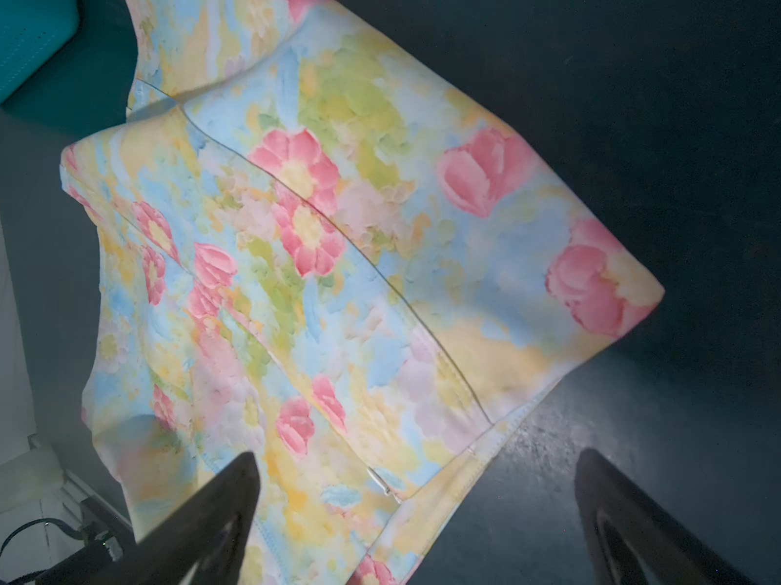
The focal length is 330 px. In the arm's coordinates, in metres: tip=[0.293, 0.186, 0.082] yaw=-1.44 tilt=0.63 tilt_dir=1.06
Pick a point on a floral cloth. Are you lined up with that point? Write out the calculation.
Floral cloth: pixel (361, 279)
Going straight down, the gripper lands at: (462, 410)
Offset right in the image ≈ -0.048 m
Offset up in the image ≈ 0.048 m
Image right, in the arm's axes = (cos(yaw), sin(yaw)) = (cos(-1.44), sin(-1.44)) = (0.130, -0.991)
Image up, in the arm's axes = (-sin(yaw), cos(yaw)) = (0.991, 0.130)
Move = offset right * image right + offset up * image up = -0.048 * (0.130, -0.991) + 0.048 * (0.991, 0.130) = (0.041, 0.054) m
Target = tip + move = (0.293, 0.186) + (0.041, 0.054) = (0.334, 0.240) m
Distance to move = sqrt(0.041^2 + 0.054^2) = 0.068 m
Lined up (within 0.02 m)? 0.068 >= 0.02, so no
